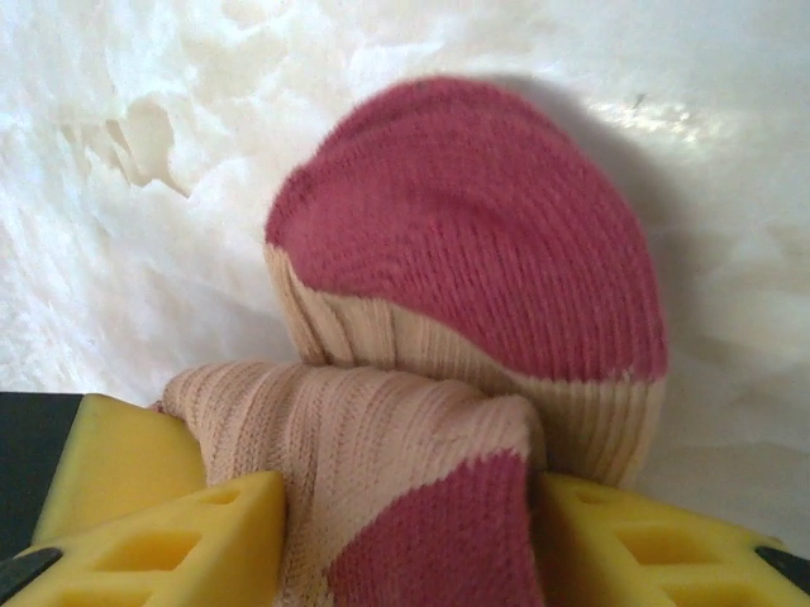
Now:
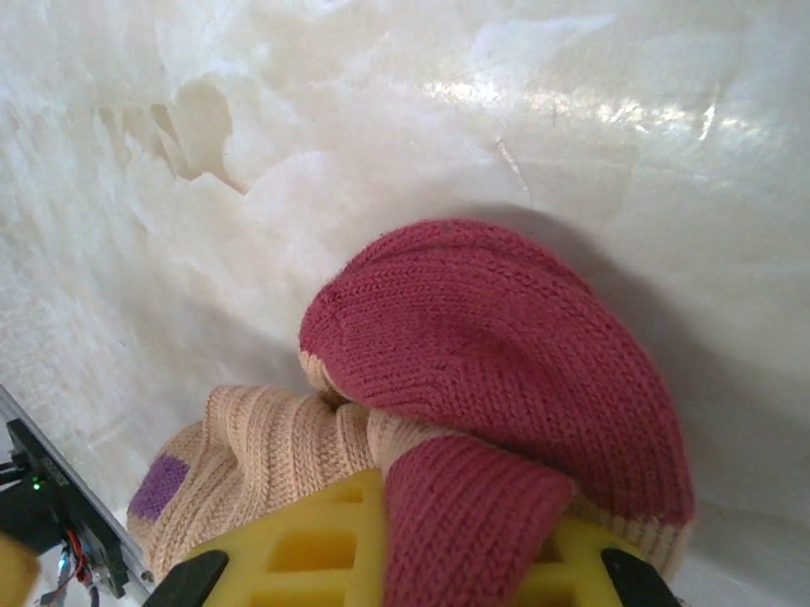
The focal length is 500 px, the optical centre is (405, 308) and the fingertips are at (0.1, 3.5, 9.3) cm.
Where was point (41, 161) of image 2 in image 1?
[10, 174]
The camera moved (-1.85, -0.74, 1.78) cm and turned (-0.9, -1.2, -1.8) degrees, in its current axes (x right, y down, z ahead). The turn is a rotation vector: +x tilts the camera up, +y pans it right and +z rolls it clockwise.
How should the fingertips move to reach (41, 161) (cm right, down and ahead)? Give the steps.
In image 1: (10, 174)
Lens distortion: small, but there's too little parallax to triangulate reliably
Depth ≈ 21.5 cm
Right of the camera ≈ -15.9 cm
Down from the camera ≈ -6.5 cm
Offset = (right, down, depth) - fingertips = (-15.9, -6.5, 21.5) - (0.1, 3.5, 9.3) = (-16.0, -10.0, 12.2) cm
Between the fingers? no
